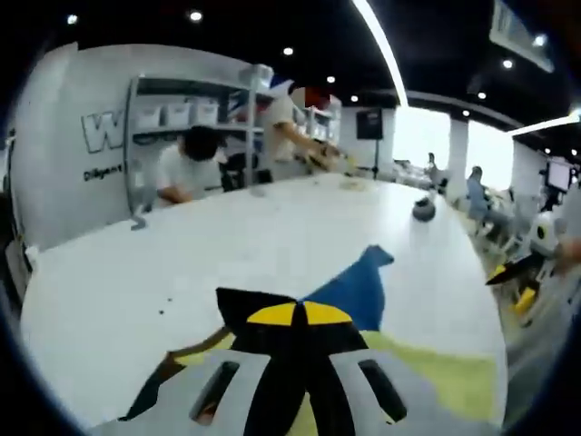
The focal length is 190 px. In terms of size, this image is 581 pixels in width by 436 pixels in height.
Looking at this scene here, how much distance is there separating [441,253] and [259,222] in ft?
2.023

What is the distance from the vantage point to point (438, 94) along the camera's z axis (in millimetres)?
3040

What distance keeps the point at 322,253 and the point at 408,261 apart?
23.8 cm

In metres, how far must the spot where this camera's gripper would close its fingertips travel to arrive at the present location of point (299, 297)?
0.223

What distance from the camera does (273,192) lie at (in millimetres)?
1071

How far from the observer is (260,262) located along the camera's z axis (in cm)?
42.8

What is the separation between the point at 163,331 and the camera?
21.0cm

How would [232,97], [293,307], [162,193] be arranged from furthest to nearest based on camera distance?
[232,97], [162,193], [293,307]

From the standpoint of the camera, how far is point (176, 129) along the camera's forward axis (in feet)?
4.918

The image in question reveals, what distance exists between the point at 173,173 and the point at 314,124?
121.24 inches

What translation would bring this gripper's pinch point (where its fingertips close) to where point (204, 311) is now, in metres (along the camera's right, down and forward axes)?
(-0.147, 0.104, 0.147)

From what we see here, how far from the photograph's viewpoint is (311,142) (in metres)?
1.195

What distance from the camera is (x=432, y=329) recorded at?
22.9 cm

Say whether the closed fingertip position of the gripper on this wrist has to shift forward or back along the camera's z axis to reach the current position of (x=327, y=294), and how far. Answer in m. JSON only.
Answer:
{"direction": "forward", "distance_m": 0.206}

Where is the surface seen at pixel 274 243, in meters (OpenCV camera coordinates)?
(-0.053, 0.068, 0.512)

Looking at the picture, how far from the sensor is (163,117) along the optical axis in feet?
4.689

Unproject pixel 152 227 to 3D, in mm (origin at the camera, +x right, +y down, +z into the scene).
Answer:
(-502, 32, 547)

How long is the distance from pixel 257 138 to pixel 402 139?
157.40 inches

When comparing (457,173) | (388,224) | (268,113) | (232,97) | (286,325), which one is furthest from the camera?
(457,173)

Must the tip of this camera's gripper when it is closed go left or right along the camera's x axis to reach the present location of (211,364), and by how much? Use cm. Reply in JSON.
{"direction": "left", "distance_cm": 2.6}

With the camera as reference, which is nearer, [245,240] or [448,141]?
[245,240]

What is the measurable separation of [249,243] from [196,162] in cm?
87.0

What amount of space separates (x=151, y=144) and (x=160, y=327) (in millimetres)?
2400

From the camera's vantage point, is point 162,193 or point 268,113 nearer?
point 162,193

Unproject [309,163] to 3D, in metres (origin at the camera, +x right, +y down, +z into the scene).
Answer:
(0.130, -0.494, 1.675)

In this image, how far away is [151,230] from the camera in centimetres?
52.8

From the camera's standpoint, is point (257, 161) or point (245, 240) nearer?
point (245, 240)
